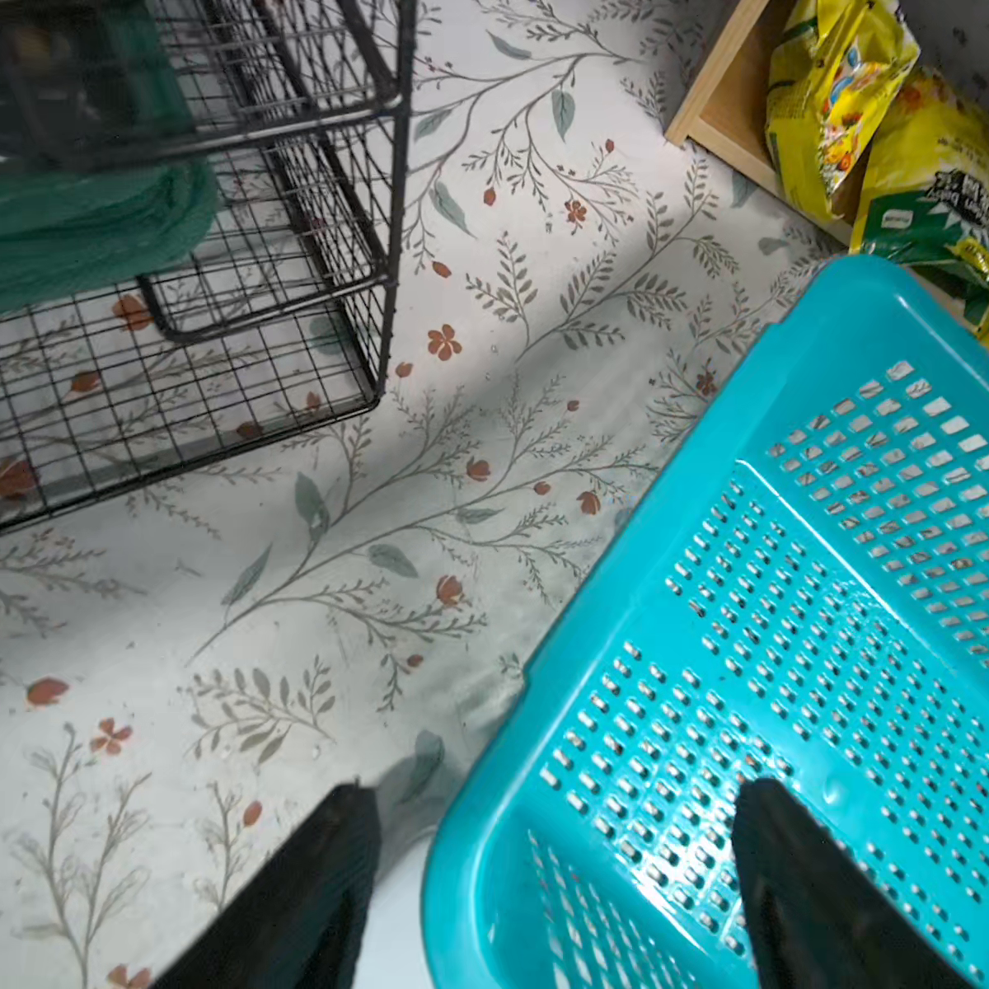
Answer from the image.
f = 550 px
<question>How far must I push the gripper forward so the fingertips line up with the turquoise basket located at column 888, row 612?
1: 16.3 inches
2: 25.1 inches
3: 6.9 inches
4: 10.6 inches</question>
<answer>3</answer>
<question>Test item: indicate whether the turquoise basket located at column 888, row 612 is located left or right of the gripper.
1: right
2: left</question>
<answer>1</answer>
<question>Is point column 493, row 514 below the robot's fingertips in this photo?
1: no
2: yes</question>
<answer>1</answer>
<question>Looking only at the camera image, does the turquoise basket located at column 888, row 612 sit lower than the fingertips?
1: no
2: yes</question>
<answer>1</answer>
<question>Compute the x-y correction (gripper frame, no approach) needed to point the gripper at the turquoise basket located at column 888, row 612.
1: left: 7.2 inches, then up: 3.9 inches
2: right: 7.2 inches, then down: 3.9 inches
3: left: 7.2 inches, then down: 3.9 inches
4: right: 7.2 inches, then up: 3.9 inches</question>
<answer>2</answer>
